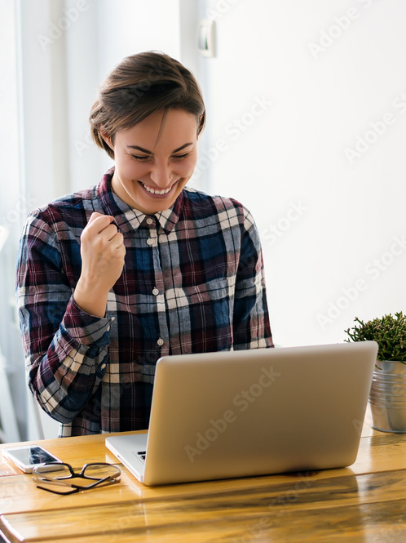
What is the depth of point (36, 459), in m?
3.534
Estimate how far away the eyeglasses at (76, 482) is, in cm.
342.9
